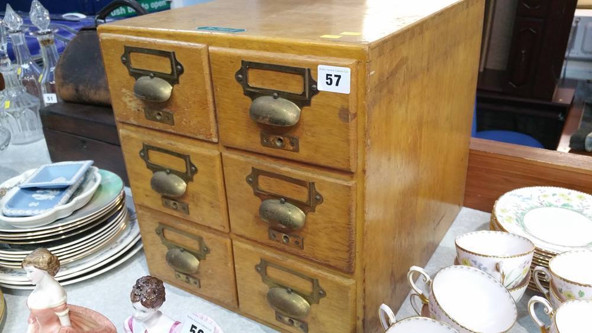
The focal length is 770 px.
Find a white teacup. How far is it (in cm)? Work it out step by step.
Location: (466, 300)
Edges: (407, 277), (516, 317)
Size in the image = sqrt((516 - 407)^2 + (317 - 277)^2) = 116 px
Physical size ≈ 11.9 cm
Distance = focal length * physical size / size in the image = 770 * 11.9 / 116 = 79.0 cm
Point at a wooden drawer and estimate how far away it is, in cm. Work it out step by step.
Location: (284, 110)
Edges: (212, 73), (355, 138)
Size in the image = sqrt((355 - 212)^2 + (138 - 73)^2) = 157 px
Physical size ≈ 14.1 cm
Distance = focal length * physical size / size in the image = 770 * 14.1 / 157 = 69.2 cm
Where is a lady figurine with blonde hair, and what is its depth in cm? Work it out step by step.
Location: (55, 301)
Edges: (23, 260), (83, 332)
Size in the image = sqrt((83 - 23)^2 + (332 - 260)^2) = 94 px
Physical size ≈ 8.7 cm
Distance = focal length * physical size / size in the image = 770 * 8.7 / 94 = 71.3 cm
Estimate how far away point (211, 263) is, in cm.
83.7
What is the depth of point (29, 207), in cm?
91.1
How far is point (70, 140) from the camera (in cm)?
112.0
